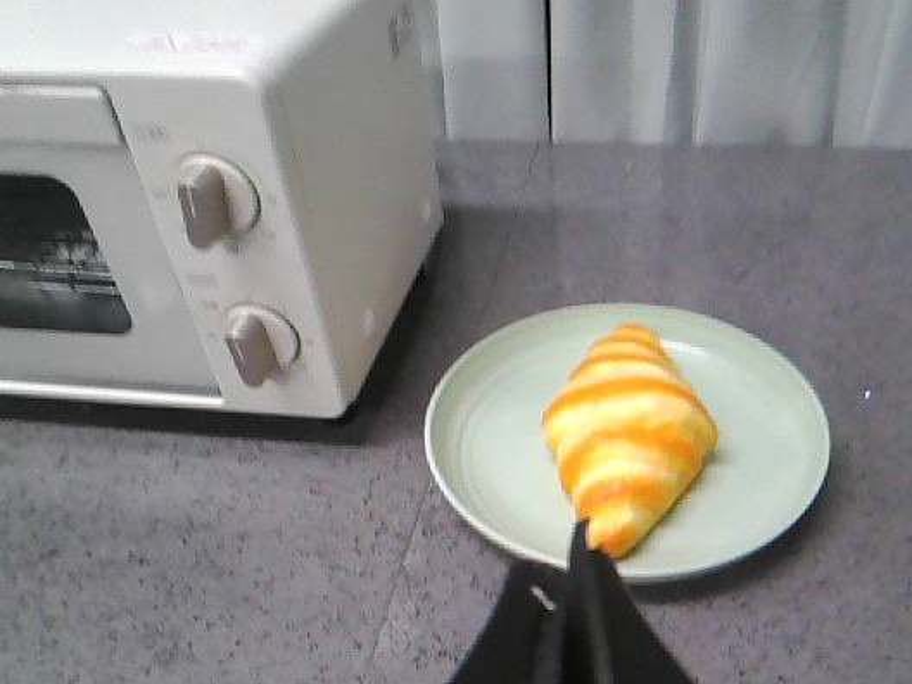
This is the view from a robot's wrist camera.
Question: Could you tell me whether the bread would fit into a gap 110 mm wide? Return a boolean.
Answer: True

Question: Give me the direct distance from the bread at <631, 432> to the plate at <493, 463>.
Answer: 81 mm.

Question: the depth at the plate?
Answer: 430 mm.

